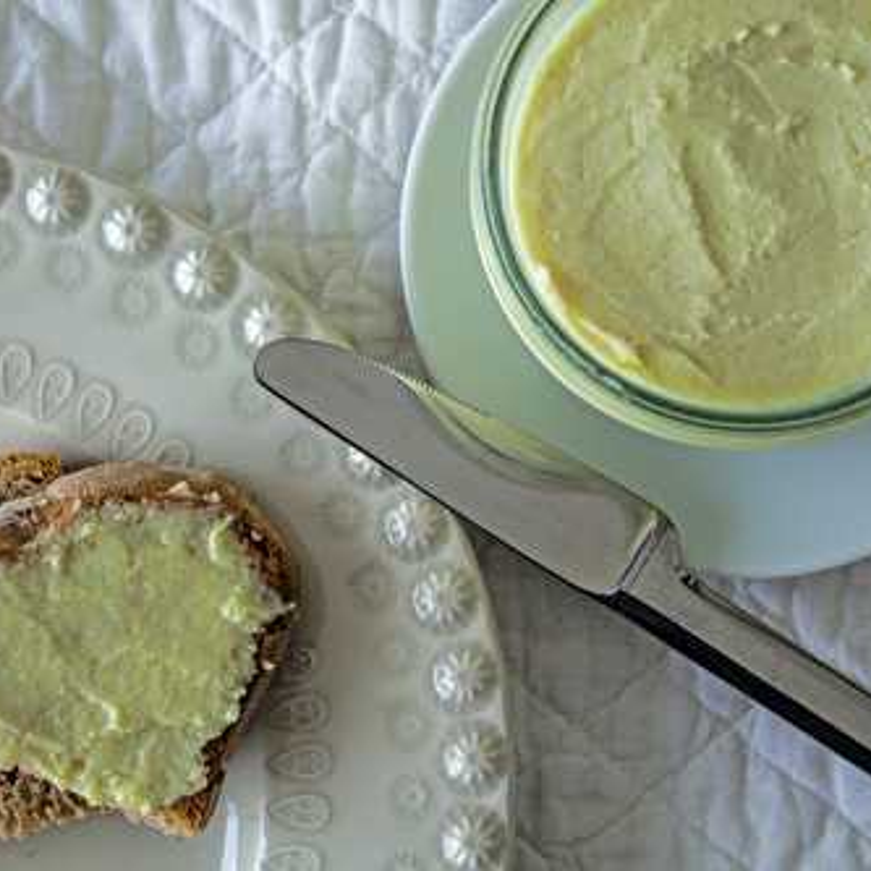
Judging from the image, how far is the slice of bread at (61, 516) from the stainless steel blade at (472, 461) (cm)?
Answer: The slice of bread at (61, 516) and the stainless steel blade at (472, 461) sit about 8.4cm from each other.
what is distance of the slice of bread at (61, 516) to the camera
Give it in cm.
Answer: The slice of bread at (61, 516) appears at a camera distance of 56.8cm.
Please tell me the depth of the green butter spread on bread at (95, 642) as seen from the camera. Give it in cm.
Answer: The green butter spread on bread at (95, 642) appears at a camera distance of 56.6cm.
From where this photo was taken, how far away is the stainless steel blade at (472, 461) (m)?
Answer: Along the camera's viewing axis, the stainless steel blade at (472, 461) is 0.556m out.
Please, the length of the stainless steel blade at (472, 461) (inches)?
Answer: From one end to the other, the stainless steel blade at (472, 461) is roughly 3.4in.
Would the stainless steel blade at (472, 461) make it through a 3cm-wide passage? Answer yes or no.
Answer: yes
